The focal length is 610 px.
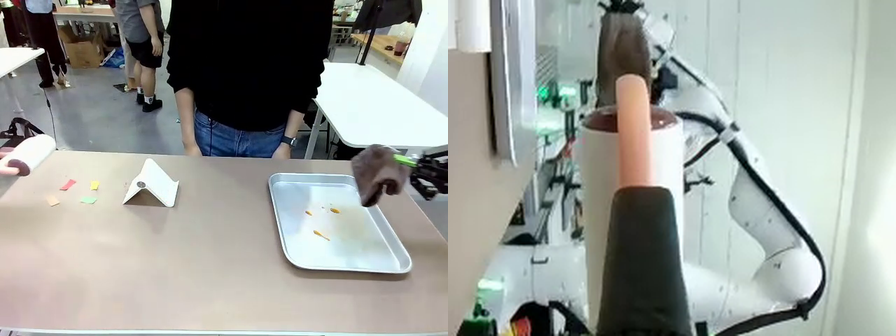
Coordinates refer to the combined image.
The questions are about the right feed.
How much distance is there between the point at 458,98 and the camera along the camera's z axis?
681 millimetres

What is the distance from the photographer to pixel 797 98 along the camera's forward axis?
4015 millimetres

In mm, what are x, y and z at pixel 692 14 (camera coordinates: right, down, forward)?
(141, -988, 3853)

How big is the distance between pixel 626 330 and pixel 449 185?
1.890ft

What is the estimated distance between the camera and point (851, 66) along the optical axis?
3.96 meters

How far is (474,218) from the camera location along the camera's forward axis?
0.75 m

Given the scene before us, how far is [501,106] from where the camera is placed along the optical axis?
83.2 centimetres

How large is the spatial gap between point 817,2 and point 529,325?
124.50 inches

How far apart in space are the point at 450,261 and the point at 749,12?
3.50 m

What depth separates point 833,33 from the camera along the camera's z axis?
3910 mm

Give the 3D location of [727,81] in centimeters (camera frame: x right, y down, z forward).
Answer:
(36.9, -56.6, 397.7)

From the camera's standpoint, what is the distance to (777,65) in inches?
155.89

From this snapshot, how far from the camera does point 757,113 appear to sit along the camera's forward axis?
13.257 feet

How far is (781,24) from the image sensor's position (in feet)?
12.76

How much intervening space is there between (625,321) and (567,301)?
1.10 meters

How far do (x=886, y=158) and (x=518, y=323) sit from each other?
2795 mm

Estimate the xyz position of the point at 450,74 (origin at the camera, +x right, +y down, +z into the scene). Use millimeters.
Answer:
(-245, -105, 642)
